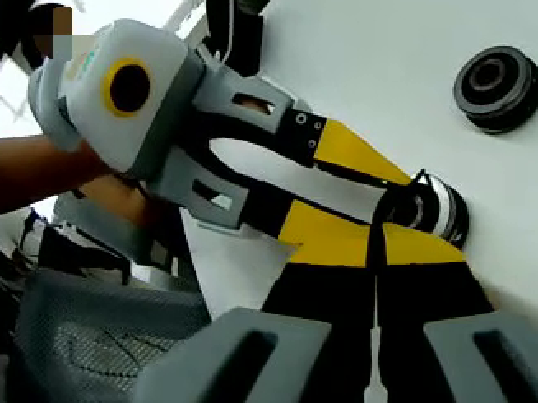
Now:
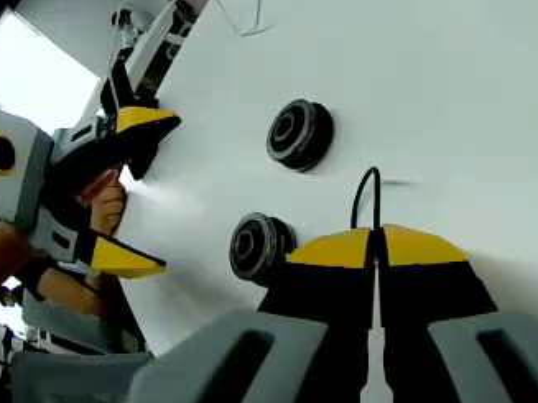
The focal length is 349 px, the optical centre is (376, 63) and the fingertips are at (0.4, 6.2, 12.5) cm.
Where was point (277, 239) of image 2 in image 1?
[454, 208]
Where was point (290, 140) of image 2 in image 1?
[497, 94]
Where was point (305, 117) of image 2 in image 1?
[519, 70]
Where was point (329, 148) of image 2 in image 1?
[535, 113]
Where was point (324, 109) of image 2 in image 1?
[534, 64]
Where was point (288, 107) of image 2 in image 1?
[491, 52]
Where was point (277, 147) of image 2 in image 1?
[473, 97]
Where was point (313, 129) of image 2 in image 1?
[528, 86]
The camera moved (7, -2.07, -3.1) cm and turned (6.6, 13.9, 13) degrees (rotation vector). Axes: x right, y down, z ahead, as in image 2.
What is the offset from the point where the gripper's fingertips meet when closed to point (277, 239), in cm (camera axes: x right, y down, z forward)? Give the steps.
Same point in image 1: (454, 208)
Lens distortion: too large to triangulate
Depth by eye ≈ 16.1 cm
Right of the camera ≈ -5.2 cm
Down from the camera ≈ 9.2 cm
Offset = (right, down, depth) - fingertips = (-5.2, 9.2, 16.1) - (0.4, 6.2, 12.5) = (-5.6, 3.0, 3.6) cm
Between the fingers? no
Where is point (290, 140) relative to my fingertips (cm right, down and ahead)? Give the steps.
Same point in image 1: (497, 94)
Lens distortion: small
Corrected for the turn = (497, 94) rotated by (-6.6, -13.9, -13) degrees = (417, 114)
Parallax in x = 417 - 290 = 127 px
Pixels from centre = 417 - 376 = 41 px
Depth = (focal length * move right - pixels from centre * move ahead) / parallax = (349 * 7 - 41 * (-3.1)) / 127 = (2443 - (-127.1)) / 127 = 2570.1 / 127 = 20.2 cm
Right of the camera ≈ -5.2 cm
Down from the camera ≈ 4.6 cm
Offset = (right, down, depth) - fingertips = (-5.2, 4.6, 20.2) - (0.4, 6.2, 12.5) = (-5.6, -1.6, 7.7) cm
Between the fingers? no
